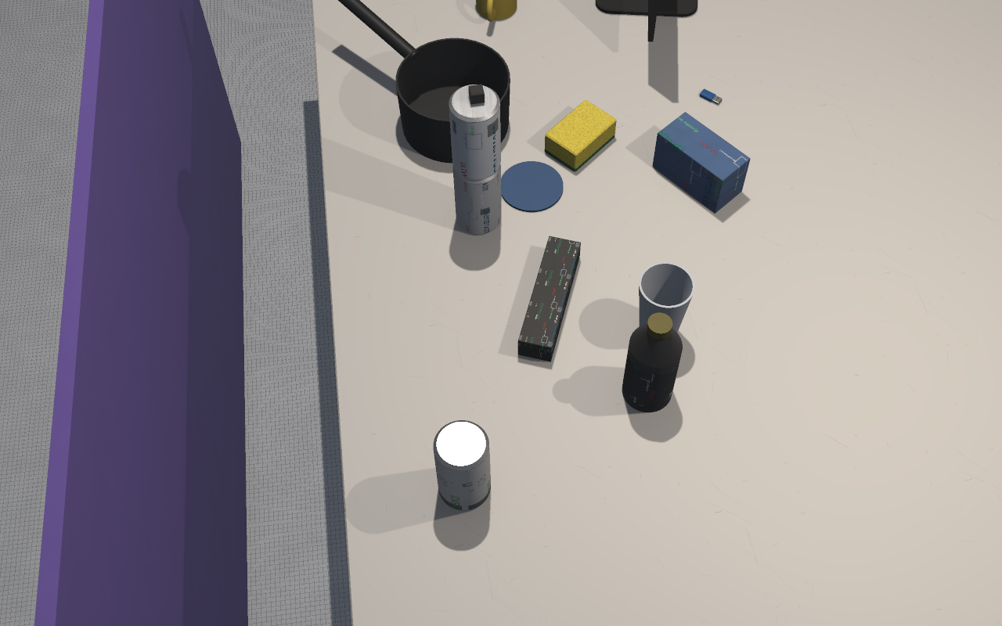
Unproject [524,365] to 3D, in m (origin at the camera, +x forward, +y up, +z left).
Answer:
(1.557, -0.071, -0.031)

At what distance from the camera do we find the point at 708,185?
1.664 metres

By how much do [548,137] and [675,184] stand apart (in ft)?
0.663

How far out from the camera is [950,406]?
1.518 metres

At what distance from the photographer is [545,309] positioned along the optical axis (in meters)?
1.562

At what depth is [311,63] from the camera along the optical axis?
9.583ft

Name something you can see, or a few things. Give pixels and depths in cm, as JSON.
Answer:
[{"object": "box", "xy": [700, 162], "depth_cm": 165.0}]

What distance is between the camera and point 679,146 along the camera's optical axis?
1667 millimetres

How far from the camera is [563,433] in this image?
4.923 ft

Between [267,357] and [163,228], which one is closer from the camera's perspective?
[163,228]

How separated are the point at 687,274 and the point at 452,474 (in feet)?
1.336

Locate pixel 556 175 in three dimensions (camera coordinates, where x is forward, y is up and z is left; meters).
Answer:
(1.732, 0.205, -0.082)

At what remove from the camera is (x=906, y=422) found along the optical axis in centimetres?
150.6

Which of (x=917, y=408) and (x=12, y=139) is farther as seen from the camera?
(x=12, y=139)

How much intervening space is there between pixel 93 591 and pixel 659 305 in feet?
2.440

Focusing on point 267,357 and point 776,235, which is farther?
point 267,357

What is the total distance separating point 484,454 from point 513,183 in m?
0.517

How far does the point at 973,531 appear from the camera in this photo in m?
1.423
